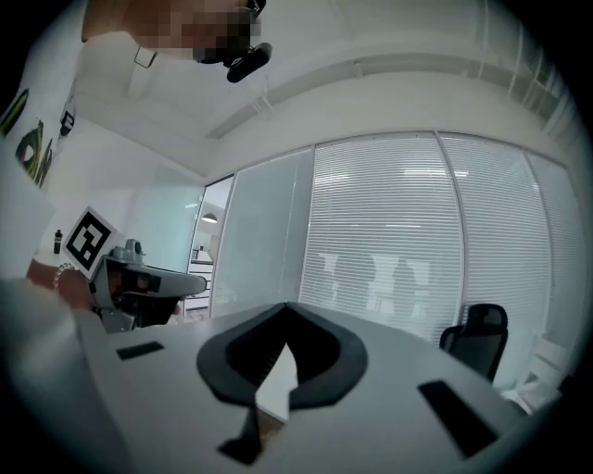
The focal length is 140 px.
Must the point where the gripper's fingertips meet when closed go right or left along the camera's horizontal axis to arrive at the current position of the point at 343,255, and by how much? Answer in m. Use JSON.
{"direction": "right", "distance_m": 0.341}

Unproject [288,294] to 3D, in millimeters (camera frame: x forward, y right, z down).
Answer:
(1042, -46, 472)

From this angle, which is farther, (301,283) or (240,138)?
(240,138)

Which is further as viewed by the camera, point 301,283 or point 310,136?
point 310,136

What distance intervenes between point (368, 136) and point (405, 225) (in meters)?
0.83

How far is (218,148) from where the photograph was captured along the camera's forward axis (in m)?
2.28

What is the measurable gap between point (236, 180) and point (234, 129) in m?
1.43

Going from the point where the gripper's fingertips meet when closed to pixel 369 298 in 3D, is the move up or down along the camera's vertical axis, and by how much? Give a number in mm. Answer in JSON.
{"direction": "down", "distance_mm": 353}

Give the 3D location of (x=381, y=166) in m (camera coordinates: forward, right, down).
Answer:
(0.906, 0.663, -0.525)

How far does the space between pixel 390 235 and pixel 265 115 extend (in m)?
2.40

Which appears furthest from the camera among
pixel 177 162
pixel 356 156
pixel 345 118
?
pixel 177 162

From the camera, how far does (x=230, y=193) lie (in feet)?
5.60

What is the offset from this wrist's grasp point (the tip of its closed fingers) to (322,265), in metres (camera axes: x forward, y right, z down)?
(0.868, 0.210, 0.166)

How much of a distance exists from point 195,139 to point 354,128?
2.69 meters

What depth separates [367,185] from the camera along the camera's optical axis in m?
0.93

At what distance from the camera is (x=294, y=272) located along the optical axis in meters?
1.06

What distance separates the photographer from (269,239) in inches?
49.16

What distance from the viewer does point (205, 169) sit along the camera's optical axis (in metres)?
2.23

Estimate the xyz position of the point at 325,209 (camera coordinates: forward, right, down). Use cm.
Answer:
(105.3, 24.0, -19.3)

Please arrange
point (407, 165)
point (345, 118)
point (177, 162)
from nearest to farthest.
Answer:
point (407, 165), point (345, 118), point (177, 162)

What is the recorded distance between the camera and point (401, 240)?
0.76m

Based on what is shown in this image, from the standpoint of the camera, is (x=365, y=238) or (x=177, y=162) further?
(x=177, y=162)

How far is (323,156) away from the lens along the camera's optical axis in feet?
3.81

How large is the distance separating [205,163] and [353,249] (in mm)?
2860

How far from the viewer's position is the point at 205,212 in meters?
2.22

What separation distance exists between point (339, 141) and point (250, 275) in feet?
4.94

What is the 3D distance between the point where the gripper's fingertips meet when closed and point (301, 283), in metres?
0.96
